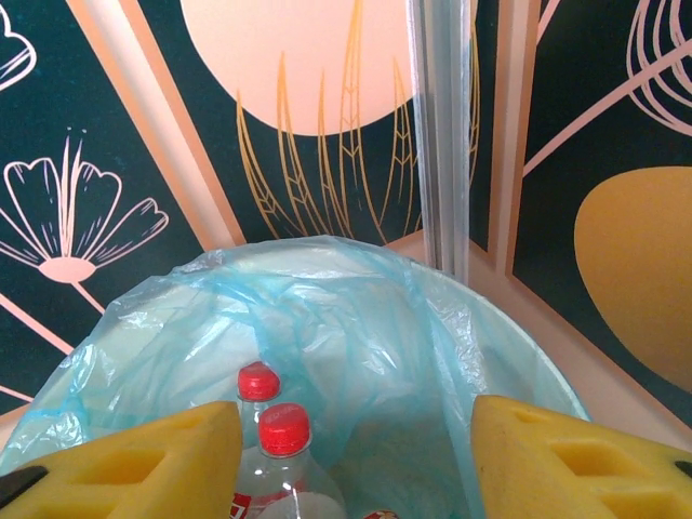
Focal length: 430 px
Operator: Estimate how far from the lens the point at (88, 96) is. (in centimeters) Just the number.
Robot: 31.8
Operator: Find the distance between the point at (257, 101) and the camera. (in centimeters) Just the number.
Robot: 37.2
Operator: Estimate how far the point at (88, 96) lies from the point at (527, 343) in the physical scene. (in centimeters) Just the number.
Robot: 34.4
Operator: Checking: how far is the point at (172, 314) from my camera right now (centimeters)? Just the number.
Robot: 26.6
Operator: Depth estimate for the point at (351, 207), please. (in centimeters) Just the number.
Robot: 48.1
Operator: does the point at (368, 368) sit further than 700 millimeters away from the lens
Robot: no
